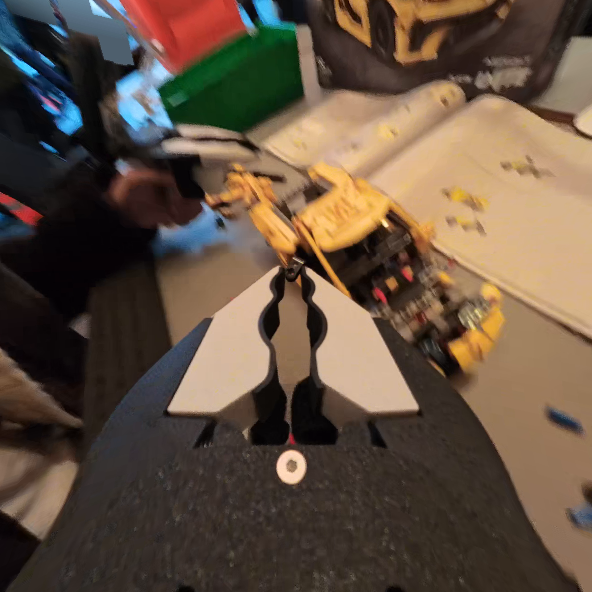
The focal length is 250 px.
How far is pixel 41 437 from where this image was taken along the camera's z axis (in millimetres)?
237

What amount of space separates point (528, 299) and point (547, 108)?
0.273 m

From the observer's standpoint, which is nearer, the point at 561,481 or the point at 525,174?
the point at 561,481

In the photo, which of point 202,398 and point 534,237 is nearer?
point 202,398

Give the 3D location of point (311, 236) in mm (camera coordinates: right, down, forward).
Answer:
(13, -52, 214)

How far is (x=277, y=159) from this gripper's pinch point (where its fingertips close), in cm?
35.4

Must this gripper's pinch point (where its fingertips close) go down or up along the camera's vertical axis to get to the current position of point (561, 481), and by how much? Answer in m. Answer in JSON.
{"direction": "down", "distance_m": 0.120}

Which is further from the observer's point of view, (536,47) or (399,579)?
(536,47)

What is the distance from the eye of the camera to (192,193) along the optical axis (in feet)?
1.001

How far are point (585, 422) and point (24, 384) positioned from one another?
0.414 metres

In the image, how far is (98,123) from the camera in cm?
26.1

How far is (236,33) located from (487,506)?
123.2 cm

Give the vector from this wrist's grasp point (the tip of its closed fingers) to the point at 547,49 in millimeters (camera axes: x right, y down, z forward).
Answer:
(274, -252, 117)

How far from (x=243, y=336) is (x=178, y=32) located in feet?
3.684

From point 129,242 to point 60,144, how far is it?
2.430 metres

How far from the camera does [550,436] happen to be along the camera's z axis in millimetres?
151

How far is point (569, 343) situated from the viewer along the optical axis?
172mm

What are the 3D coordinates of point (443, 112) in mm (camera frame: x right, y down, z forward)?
(185, -230, 310)

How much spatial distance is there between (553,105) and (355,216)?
1.028 feet

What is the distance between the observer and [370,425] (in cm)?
6.2

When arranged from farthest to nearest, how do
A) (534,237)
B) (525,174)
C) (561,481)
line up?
(525,174) > (534,237) > (561,481)

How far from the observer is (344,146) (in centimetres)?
33.3

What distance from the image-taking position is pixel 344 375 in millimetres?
73

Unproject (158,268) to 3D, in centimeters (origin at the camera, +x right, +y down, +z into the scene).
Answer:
(-20.4, -4.1, 37.0)

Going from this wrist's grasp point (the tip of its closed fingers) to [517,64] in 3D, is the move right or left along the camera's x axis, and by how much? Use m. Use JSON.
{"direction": "right", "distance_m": 0.260}

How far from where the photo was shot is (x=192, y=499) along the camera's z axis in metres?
0.045

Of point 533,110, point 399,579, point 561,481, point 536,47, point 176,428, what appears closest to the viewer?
point 399,579
